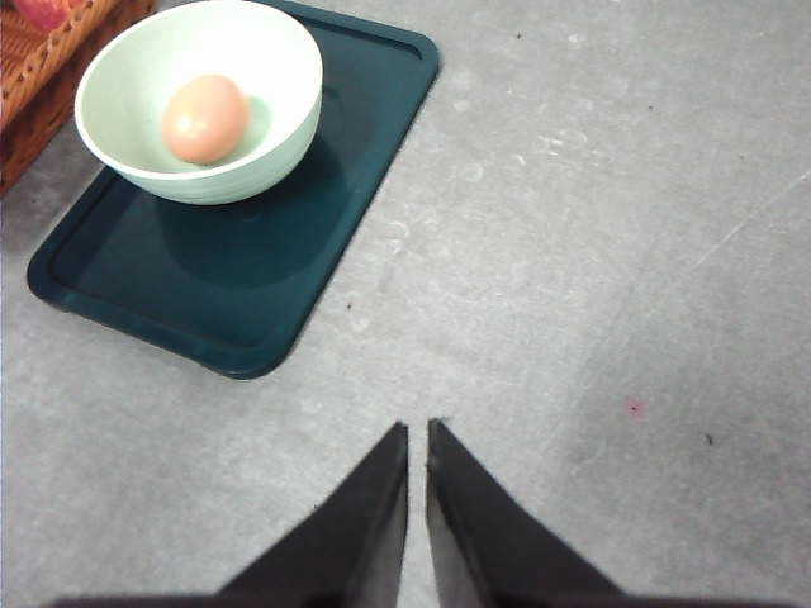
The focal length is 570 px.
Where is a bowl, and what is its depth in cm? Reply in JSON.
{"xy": [251, 43], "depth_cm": 33.1}
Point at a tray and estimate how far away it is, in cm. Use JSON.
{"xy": [218, 284], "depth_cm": 32.4}
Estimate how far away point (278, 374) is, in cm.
30.4
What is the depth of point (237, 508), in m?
0.275
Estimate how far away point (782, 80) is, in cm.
38.5
